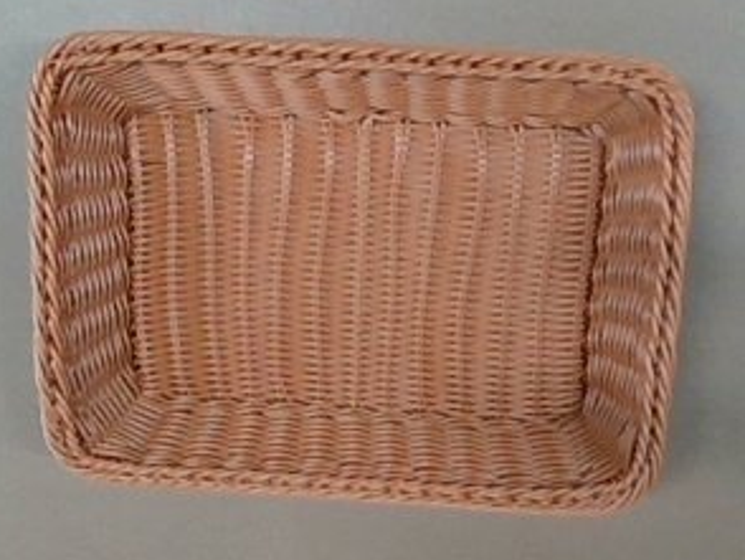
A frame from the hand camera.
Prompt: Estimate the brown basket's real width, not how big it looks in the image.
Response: 24 cm.

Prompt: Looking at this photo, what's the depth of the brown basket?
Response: 58 cm.

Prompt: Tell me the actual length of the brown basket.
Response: 34 cm.

